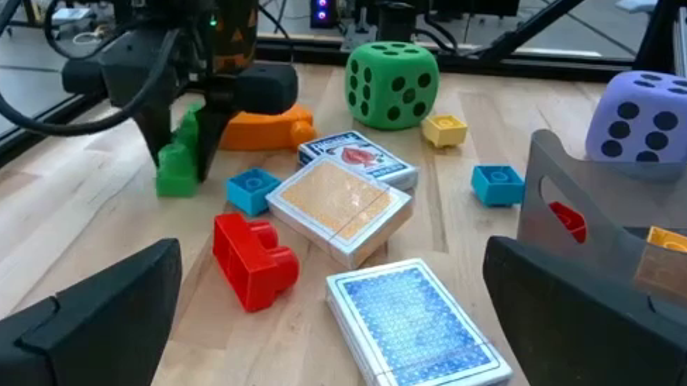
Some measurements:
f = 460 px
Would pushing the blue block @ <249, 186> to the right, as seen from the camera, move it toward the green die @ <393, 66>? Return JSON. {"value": "yes"}
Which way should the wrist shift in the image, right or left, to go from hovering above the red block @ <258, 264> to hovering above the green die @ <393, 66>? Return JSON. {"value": "right"}
